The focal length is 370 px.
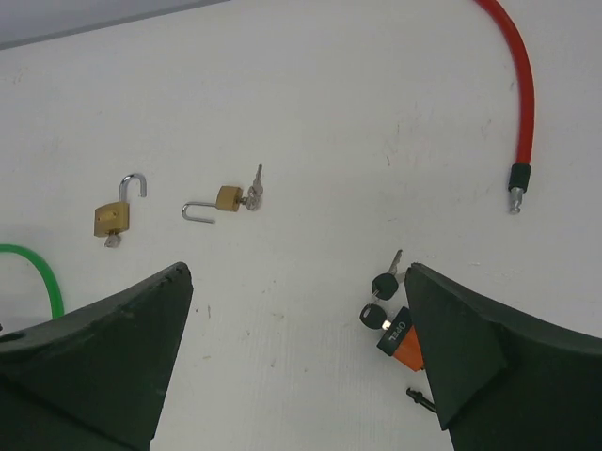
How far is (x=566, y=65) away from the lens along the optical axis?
37.3 cm

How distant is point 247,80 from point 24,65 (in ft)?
1.641

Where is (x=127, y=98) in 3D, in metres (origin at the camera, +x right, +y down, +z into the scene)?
(-0.274, -0.204, 0.570)

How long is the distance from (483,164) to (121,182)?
0.464 metres

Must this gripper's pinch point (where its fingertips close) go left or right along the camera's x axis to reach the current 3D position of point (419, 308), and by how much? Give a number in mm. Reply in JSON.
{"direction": "right", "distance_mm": 44}

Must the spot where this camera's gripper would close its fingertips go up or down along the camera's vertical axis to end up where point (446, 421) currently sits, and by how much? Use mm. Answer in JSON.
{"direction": "down", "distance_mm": 41}

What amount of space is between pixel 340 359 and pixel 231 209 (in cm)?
20.9

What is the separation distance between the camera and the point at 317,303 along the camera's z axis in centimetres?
38.4

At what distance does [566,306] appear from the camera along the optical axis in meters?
0.314

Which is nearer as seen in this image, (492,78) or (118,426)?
(118,426)

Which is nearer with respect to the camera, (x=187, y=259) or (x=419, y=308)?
(x=419, y=308)

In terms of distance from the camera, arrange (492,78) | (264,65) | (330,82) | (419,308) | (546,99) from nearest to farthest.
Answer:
(419,308)
(546,99)
(492,78)
(330,82)
(264,65)

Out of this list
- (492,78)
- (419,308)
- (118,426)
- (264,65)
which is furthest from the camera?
(264,65)

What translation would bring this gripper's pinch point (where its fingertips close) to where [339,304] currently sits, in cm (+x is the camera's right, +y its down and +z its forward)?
(3.9, 6.1, 22.7)

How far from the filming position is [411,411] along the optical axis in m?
0.329

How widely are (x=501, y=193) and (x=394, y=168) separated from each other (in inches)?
4.27

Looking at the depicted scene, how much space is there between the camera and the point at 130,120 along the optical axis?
21.75 inches

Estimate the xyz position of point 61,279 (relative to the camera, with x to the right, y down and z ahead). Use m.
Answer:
(-0.334, 0.072, 0.504)

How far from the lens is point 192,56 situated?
55.1 cm

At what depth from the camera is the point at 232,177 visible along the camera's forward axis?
46.3 centimetres

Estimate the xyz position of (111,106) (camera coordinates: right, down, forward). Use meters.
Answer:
(-0.303, -0.193, 0.576)

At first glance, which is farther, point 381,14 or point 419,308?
point 381,14

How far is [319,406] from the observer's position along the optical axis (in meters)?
0.354

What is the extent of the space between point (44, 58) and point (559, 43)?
0.815 metres

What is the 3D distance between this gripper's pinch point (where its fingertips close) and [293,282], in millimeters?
253

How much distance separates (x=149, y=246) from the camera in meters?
0.473

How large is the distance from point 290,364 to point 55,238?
1.323ft
